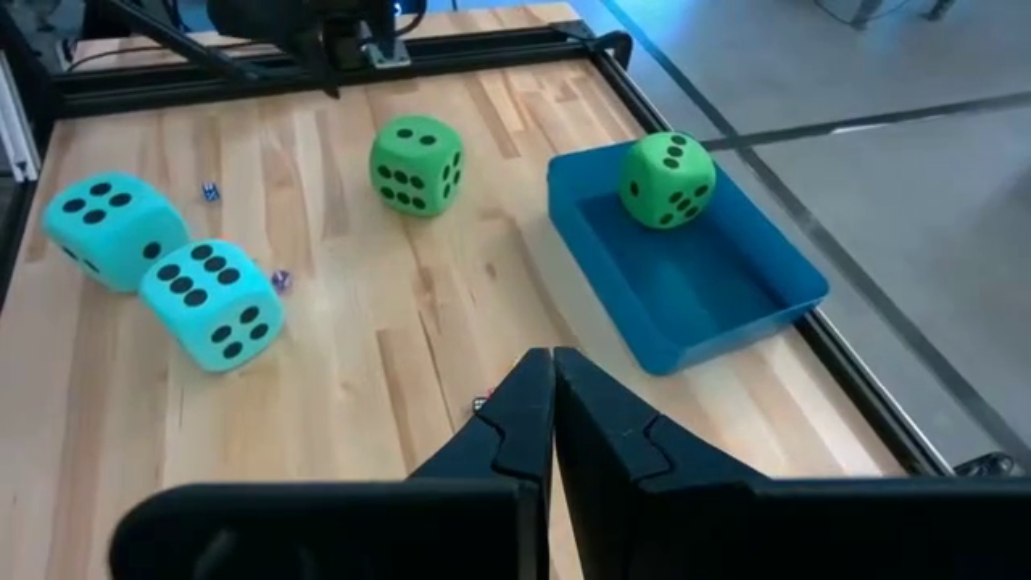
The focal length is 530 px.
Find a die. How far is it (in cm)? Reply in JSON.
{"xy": [416, 147], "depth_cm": 53.8}
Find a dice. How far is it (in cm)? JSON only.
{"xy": [113, 223], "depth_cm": 44.6}
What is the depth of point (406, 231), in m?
0.57
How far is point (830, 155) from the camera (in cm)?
214.6
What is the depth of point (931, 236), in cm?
190.0
